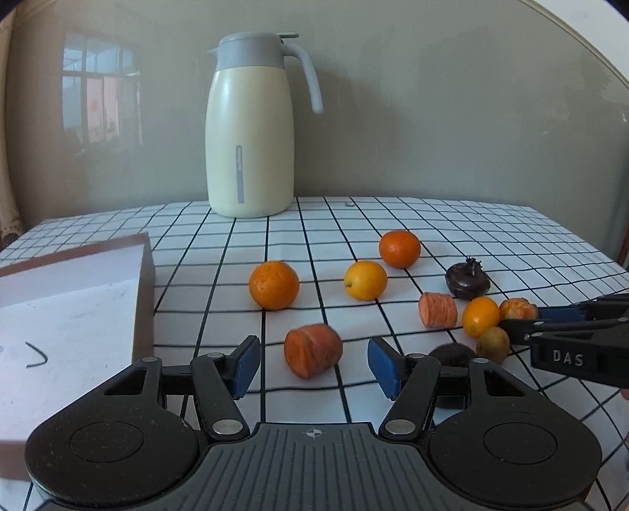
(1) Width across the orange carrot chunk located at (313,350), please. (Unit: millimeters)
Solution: Something like 36 mm.
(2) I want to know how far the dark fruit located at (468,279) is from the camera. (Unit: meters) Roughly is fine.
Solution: The depth is 0.24 m.
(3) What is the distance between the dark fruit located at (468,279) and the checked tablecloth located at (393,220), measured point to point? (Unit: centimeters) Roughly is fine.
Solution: ~20 cm
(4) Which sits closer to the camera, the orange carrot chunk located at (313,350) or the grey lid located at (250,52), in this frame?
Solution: Looks like the orange carrot chunk.
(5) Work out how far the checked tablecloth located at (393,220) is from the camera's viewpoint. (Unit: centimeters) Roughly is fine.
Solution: Estimated at 43 cm.
